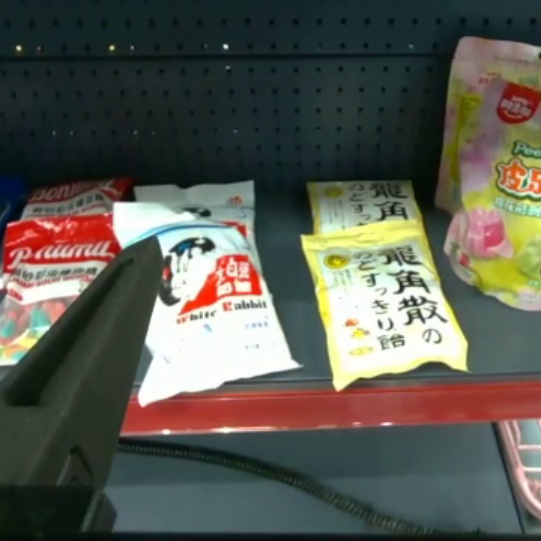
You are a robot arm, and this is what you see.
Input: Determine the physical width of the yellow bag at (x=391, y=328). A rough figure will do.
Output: Approximately 11 cm.
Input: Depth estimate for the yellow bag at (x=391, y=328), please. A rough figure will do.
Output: The camera is 43 cm from the yellow bag at (x=391, y=328).
